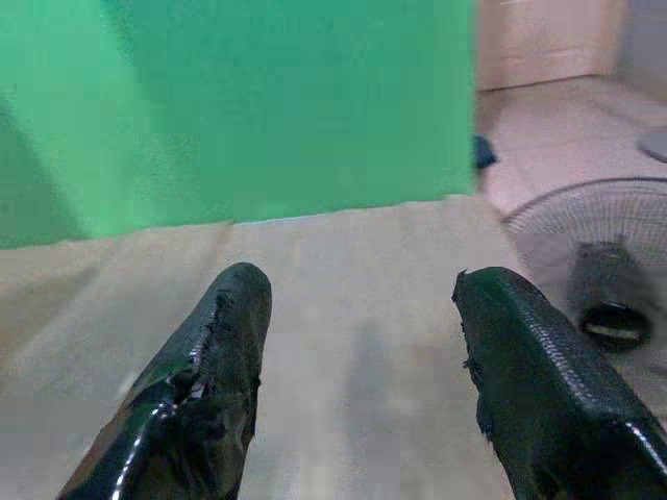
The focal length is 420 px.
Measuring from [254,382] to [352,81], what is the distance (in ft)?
0.785

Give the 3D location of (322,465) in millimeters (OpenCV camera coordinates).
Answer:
(-5, 102, 197)

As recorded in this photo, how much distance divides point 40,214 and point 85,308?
0.126 metres

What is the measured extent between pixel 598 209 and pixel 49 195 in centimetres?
72.9

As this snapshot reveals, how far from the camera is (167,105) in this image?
0.997ft

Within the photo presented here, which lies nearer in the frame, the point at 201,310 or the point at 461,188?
the point at 201,310

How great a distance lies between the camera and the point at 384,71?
271 mm

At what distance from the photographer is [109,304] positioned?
320 mm

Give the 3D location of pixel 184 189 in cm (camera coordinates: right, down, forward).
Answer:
(-12.1, -4.9, 34.6)

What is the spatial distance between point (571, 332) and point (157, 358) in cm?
6.6

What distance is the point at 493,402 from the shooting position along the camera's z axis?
0.263 feet

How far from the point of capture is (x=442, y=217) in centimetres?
32.8

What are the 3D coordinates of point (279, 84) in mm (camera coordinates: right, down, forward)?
(-35, -110, 284)

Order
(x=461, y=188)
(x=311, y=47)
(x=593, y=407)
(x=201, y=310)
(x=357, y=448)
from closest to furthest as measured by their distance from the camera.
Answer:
(x=593, y=407), (x=201, y=310), (x=357, y=448), (x=311, y=47), (x=461, y=188)

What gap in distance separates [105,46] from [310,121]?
14.6 cm

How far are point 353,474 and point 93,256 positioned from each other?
12.02 inches

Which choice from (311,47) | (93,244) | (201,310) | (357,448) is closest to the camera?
(201,310)

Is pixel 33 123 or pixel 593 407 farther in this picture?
pixel 33 123

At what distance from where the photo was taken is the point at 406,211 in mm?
336

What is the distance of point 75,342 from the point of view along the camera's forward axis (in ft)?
0.964

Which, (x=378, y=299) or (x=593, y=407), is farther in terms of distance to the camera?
(x=378, y=299)

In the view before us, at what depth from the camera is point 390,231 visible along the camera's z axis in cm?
32.7

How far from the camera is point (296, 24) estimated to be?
0.260 meters
